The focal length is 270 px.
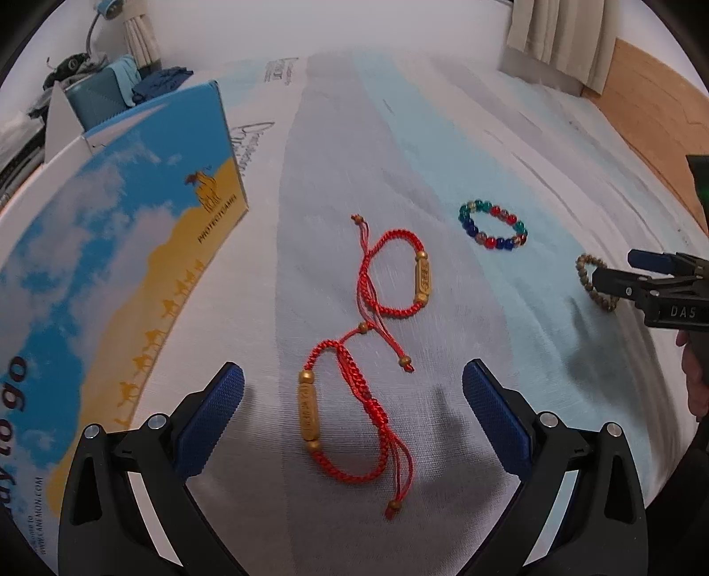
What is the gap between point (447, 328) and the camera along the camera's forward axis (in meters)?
0.158

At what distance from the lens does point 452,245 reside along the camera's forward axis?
201 millimetres

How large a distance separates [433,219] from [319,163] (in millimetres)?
142

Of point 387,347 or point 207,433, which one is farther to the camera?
point 387,347

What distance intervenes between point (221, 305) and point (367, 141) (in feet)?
0.899

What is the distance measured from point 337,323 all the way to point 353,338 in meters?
0.013

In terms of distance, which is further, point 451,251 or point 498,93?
point 498,93

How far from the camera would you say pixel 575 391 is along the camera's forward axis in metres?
0.135

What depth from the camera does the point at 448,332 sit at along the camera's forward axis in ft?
0.516

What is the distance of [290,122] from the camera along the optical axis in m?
0.368

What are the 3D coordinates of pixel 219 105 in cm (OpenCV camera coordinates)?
(-9.0, -12.6, 13.7)

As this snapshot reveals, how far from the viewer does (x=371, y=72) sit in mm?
592

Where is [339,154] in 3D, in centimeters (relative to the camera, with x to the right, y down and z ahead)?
(-1.5, -15.8, 28.8)

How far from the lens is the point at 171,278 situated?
0.145 metres

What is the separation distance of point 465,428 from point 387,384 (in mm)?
50

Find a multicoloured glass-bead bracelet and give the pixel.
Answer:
(492, 225)

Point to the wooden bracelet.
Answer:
[592, 284]

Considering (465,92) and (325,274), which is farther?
(465,92)

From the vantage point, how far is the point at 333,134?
1.076ft
